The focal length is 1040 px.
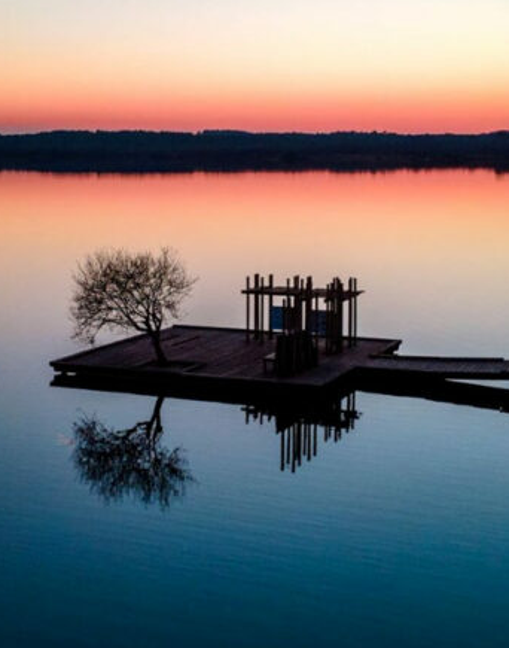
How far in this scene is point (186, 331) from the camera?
43.2 meters

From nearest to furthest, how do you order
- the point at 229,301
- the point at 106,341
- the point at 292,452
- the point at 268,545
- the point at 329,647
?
the point at 329,647, the point at 268,545, the point at 292,452, the point at 106,341, the point at 229,301

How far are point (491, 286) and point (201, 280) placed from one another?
18113mm

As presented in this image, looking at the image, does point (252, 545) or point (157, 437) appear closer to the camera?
point (252, 545)

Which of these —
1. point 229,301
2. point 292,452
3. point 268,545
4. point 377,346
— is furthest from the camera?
point 229,301

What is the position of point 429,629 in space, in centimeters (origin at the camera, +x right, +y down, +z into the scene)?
(305, 532, 1821)

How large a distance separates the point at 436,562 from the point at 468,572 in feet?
2.44

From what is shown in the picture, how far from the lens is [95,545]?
22150 millimetres

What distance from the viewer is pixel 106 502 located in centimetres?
2514

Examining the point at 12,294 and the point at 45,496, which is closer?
the point at 45,496

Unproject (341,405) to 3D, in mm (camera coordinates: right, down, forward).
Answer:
(2889, 2719, 34503)

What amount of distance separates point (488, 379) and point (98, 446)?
13.2 meters

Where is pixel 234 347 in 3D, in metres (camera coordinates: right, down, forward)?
(-0.77, 0.91, 39.67)

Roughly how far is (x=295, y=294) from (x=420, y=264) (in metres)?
37.6

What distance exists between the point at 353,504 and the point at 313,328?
1459cm

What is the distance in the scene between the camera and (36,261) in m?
75.1

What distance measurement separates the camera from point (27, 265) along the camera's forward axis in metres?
72.7

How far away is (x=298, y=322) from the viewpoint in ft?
119

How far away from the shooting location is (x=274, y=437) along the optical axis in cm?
3080

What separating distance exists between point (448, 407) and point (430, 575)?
574 inches

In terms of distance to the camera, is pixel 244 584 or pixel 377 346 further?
pixel 377 346

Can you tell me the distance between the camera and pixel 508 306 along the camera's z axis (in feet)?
184

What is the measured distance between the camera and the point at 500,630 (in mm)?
18097
